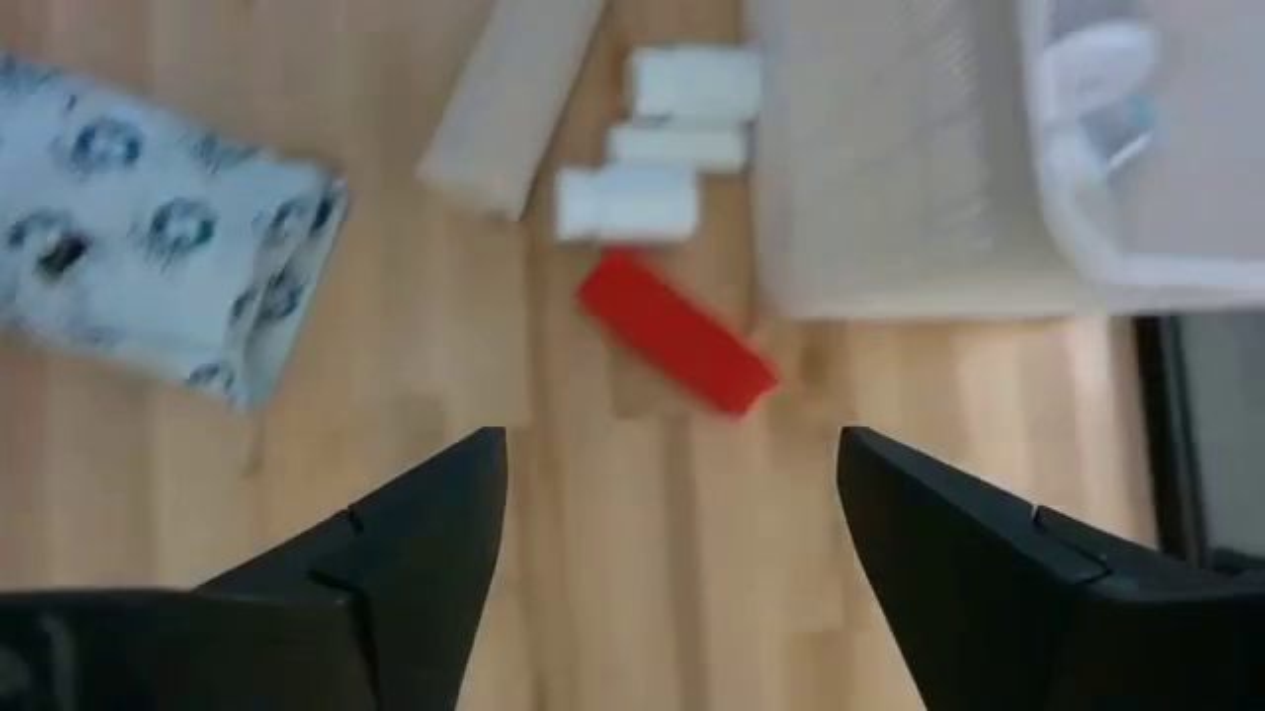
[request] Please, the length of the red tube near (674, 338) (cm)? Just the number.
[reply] 10.7
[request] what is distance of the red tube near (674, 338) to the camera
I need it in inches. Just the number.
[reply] 13.0
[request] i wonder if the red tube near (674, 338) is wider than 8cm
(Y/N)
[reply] N
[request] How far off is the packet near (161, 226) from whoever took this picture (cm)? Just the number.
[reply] 26.4
